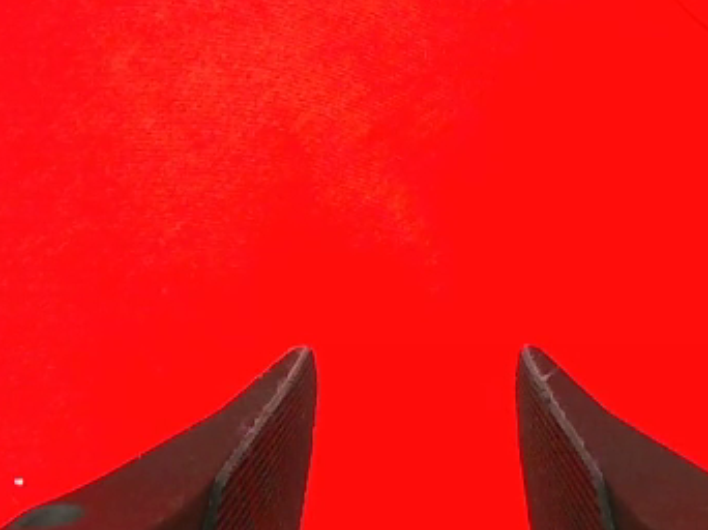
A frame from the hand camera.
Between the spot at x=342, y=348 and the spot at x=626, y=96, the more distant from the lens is the spot at x=342, y=348.
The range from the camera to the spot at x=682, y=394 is 19.2 centimeters.
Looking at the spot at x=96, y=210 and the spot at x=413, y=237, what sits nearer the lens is the spot at x=413, y=237.
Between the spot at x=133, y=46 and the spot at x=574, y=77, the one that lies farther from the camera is the spot at x=133, y=46.
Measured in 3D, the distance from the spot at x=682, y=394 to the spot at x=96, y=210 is 17.5 centimeters.
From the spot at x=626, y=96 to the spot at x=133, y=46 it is 14.3 centimeters.
